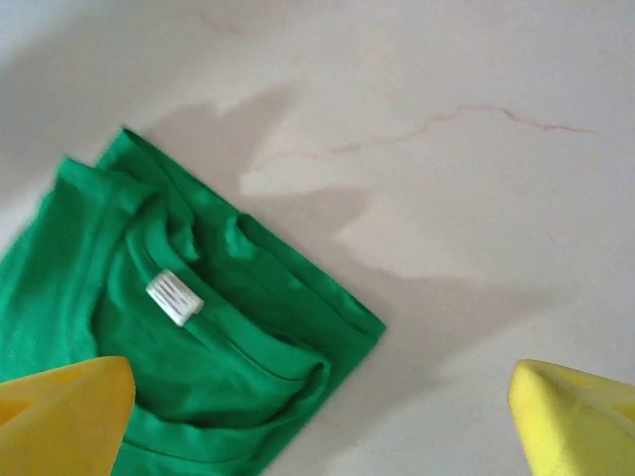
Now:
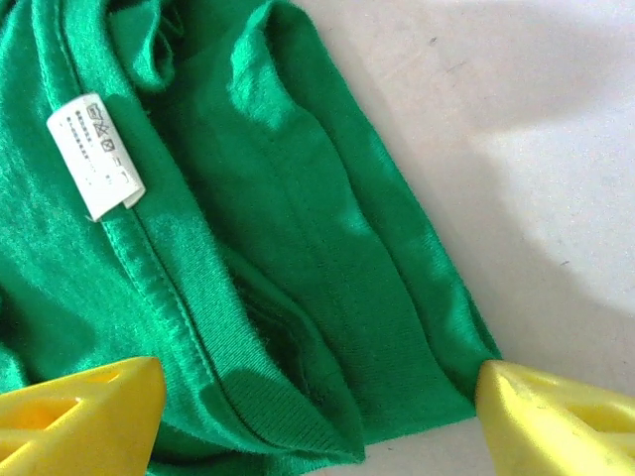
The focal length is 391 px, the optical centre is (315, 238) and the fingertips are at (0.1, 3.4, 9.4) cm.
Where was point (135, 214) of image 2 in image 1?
[200, 315]
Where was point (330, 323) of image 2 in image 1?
[300, 331]
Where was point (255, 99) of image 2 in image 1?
[240, 250]
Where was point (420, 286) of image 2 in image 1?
[329, 298]
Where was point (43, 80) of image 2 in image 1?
[139, 273]
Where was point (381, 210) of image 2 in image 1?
[304, 275]
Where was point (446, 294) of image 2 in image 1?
[341, 296]
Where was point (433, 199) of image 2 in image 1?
[323, 264]
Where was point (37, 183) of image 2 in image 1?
[146, 321]
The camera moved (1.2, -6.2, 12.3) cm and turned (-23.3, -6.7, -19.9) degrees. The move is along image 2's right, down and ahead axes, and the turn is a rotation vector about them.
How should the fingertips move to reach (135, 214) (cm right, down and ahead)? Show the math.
Match in image 1: (200, 315)
Lens distortion: small
Corrected for the turn = (200, 315) rotated by (23.3, 6.7, 19.9) degrees = (255, 121)
Parallax in x = 255 - 135 = 120 px
Pixels from centre = 255 - 315 = -60 px
Depth = (focal length × move right - pixels from centre × move ahead) / parallax = (391 × 1.2 - (-60) × 12.3) / 120 = (469.2 - (-738)) / 120 = 1207.2 / 120 = 10.1 cm
Right of the camera = (x - centre x) × depth / focal length = (135 - 315) × 10.1 / 391 = -4.6 cm
Down from the camera = (y - centre y) × depth / focal length = (214 - 238) × 10.1 / 391 = -0.6 cm
Offset = (right, down, depth) - fingertips = (-4.6, -0.6, 10.1) - (0.1, 3.4, 9.4) = (-4.7, -4.0, 0.7) cm
Between the fingers? no
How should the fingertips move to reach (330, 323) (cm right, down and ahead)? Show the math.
Match in image 1: (300, 331)
Lens distortion: small
Corrected for the turn = (300, 331) rotated by (23.3, 6.7, 19.9) degrees = (343, 170)
Parallax in y = 170 - 323 = -153 px
Pixels from centre = 170 - 238 = -68 px
Depth = (focal length × move down - pixels from centre × move ahead) / parallax = (391 × (-6.2) - (-68) × 12.3) / (-153) = (-2424.2 - (-836.4)) / (-153) = -1587.8 / (-153) = 10.4 cm
Right of the camera = (x - centre x) × depth / focal length = (330 - 315) × 10.4 / 391 = 0.4 cm
Down from the camera = (y - centre y) × depth / focal length = (323 - 238) × 10.4 / 391 = 2.3 cm
Offset = (right, down, depth) - fingertips = (0.4, 2.3, 10.4) - (0.1, 3.4, 9.4) = (0.3, -1.1, 1.0) cm
Between the fingers? maybe
